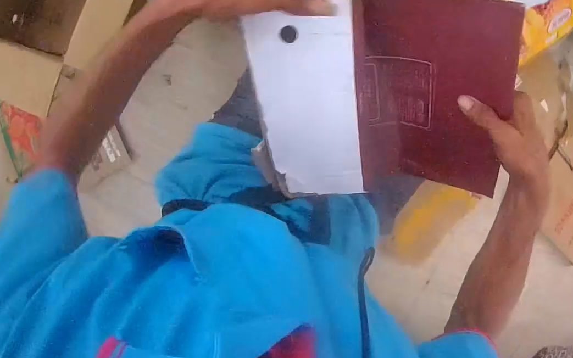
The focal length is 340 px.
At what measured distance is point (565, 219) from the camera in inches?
31.20

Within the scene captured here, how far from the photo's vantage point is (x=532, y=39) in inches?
21.00

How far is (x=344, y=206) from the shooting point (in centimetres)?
49.2

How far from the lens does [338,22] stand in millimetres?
298

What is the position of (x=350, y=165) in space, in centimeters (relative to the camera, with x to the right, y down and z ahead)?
(7.6, -1.5, 39.7)

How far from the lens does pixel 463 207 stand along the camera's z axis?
0.714 metres

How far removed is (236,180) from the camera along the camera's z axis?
429 mm

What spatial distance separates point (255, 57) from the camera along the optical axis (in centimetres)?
33.2

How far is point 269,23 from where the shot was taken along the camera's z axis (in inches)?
12.13

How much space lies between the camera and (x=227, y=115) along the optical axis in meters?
0.494
